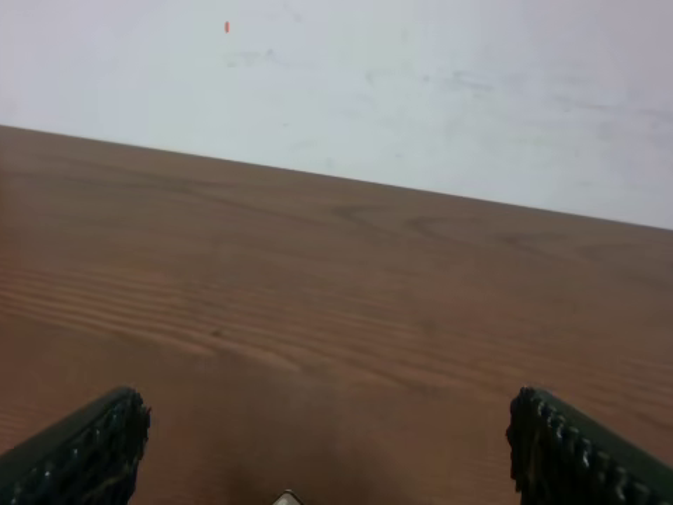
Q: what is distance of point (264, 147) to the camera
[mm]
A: 602 mm
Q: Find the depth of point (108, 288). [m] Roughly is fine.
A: 0.36 m
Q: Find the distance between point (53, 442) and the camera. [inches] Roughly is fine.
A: 3 in
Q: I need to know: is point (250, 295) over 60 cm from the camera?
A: No
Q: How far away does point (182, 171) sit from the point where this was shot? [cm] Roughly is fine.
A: 56 cm
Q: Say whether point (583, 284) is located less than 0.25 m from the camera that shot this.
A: No
